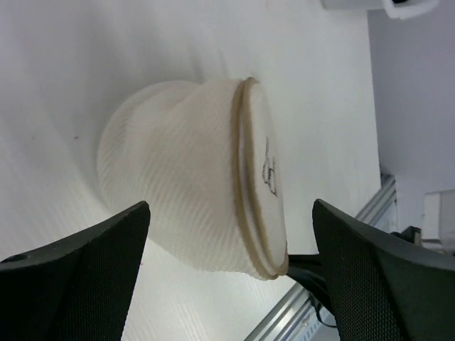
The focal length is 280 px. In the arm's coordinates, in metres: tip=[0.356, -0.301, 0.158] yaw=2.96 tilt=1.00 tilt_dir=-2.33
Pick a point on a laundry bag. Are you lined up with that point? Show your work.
Laundry bag: pixel (188, 147)
Where the gripper would land, going straight down: (195, 198)
Gap right in the picture ≈ -0.001 m
Gap up in the picture ≈ 0.031 m
Picture right, in the arm's axes = (cos(yaw), sin(yaw)) = (cos(2.96), sin(2.96)) = (-0.984, 0.181)
Picture up, in the arm's axes = (-sin(yaw), cos(yaw)) = (-0.181, -0.984)
Move = gap right × picture right + gap up × picture up = -0.001 × (-0.984, 0.181) + 0.031 × (-0.181, -0.984) = (-0.005, -0.031) m
Target = tip + move = (0.356, -0.301) + (-0.005, -0.031) = (0.351, -0.332) m
Length of the move = √((-0.005)² + (-0.031)²) = 0.031 m
Lined up (within 0.02 m)? 0.031 ≥ 0.02, so no
